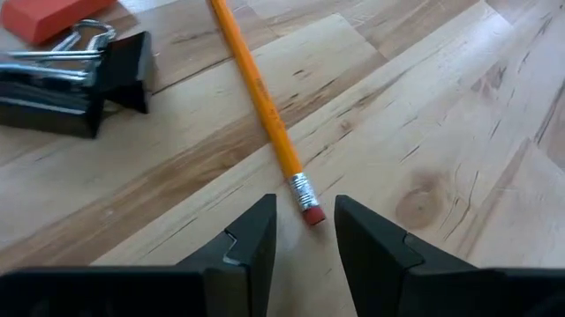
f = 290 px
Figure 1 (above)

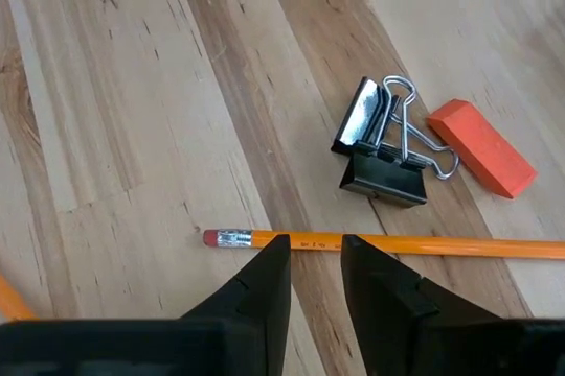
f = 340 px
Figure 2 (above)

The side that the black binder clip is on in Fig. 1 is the left.
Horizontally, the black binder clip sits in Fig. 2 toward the right.
